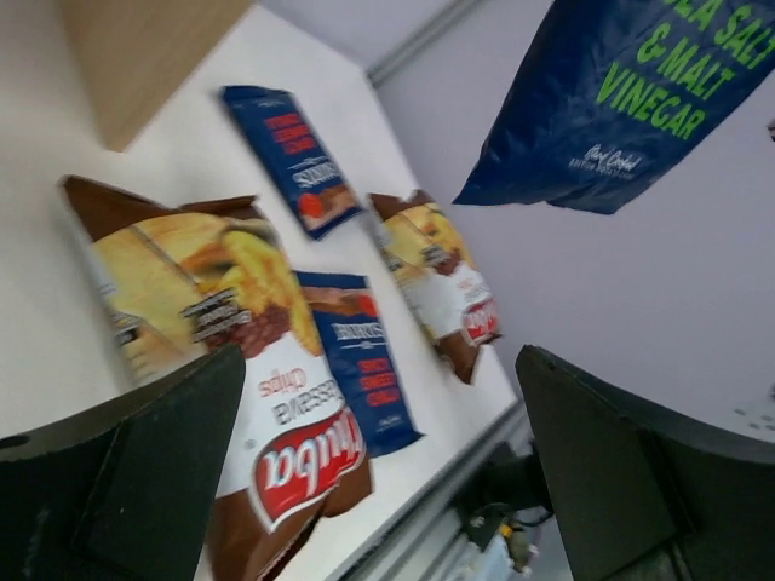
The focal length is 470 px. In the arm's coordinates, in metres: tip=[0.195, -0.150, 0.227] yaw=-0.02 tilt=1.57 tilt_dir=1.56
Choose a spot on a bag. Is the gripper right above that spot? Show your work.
Bag: pixel (623, 84)
Spot straight below the gripper: (79, 497)
Error right in the image ≈ 0.020 m
Error up in the image ≈ 0.088 m
Image right, in the arm's axes = (cos(yaw), sin(yaw)) = (cos(-0.02), sin(-0.02)) = (1.000, -0.020)
Image up, in the arm's axes = (-sin(yaw), cos(yaw)) = (0.020, 1.000)
Move = error right * image right + error up * image up = 0.020 * (1.000, -0.020) + 0.088 * (0.020, 1.000) = (0.022, 0.088) m
Goal = tip + move = (0.195, -0.150) + (0.022, 0.088) = (0.217, -0.062) m
Length of the move = sqrt(0.022^2 + 0.088^2) = 0.091 m
Lined up (within 0.02 m)? 0.091 >= 0.02, so no
